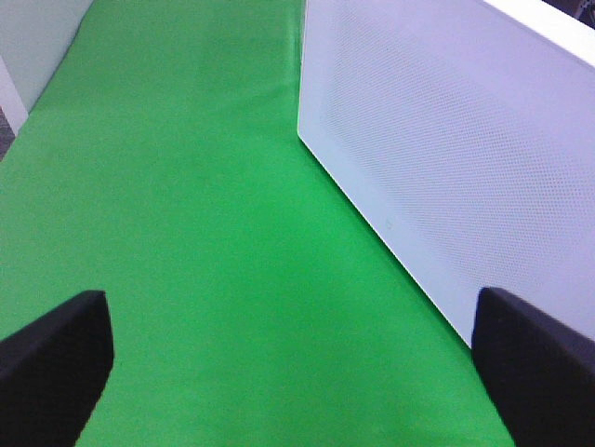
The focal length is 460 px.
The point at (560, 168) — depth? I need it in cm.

Approximately 25.3 centimetres.

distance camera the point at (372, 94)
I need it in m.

Approximately 0.385 metres.

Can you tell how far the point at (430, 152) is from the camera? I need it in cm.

Approximately 34.3 centimetres.

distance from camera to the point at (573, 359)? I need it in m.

Approximately 0.084 metres.

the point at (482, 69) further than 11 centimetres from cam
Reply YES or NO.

YES.

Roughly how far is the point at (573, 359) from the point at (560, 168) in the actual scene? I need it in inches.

Approximately 7.9 inches.

